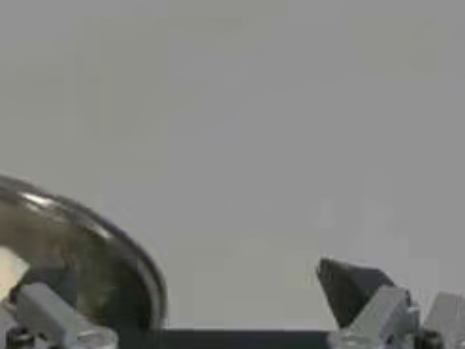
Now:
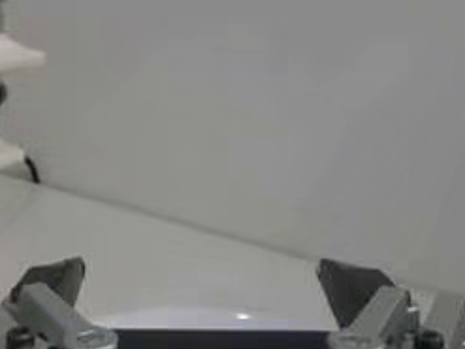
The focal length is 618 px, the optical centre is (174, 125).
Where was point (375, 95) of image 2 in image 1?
out of view
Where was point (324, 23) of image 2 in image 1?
out of view
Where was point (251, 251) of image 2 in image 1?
out of view
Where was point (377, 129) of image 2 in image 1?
out of view
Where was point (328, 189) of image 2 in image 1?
out of view
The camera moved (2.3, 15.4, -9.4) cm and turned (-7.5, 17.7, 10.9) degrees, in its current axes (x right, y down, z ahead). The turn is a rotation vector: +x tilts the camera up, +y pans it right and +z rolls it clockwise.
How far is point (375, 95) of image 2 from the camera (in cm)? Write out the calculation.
Match in image 1: out of view, so can't triangulate
Depth by eye ≈ 53.5 cm
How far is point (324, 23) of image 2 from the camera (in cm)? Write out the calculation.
Match in image 1: out of view, so can't triangulate
Depth by eye ≈ 54.3 cm
